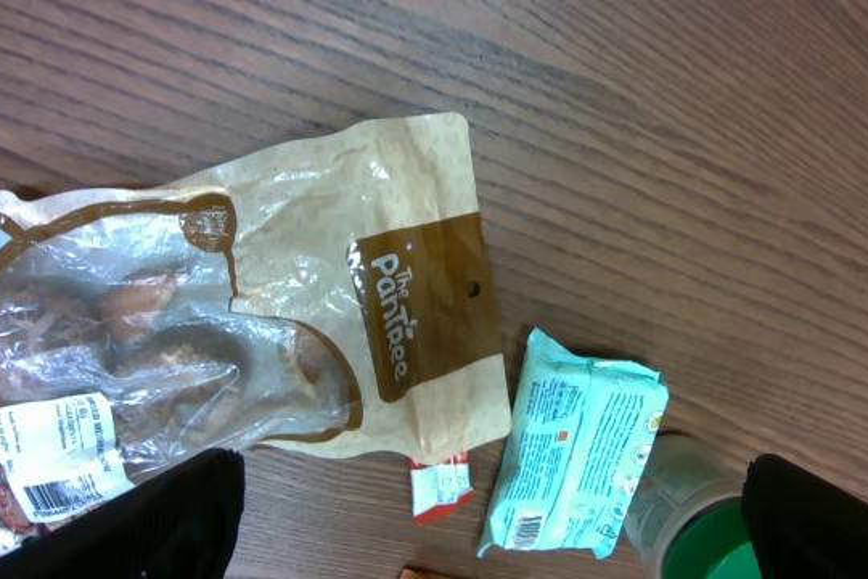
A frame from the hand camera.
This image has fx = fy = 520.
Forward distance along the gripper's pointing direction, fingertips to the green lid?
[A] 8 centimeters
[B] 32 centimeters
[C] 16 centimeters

A

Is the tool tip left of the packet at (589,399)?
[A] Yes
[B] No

A

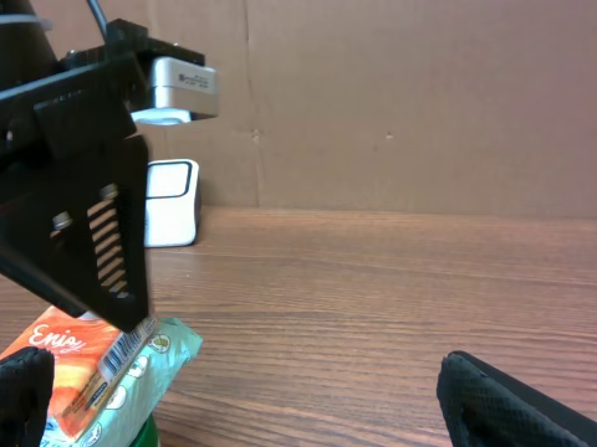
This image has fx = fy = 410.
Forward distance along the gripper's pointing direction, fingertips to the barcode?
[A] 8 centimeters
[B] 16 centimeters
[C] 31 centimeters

A

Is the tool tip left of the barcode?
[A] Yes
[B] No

B

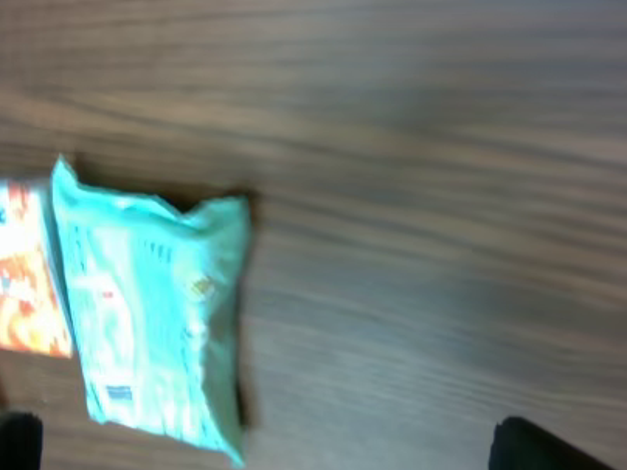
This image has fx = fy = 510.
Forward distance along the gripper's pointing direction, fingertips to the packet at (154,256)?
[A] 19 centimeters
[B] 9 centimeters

B

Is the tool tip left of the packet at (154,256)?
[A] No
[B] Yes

A

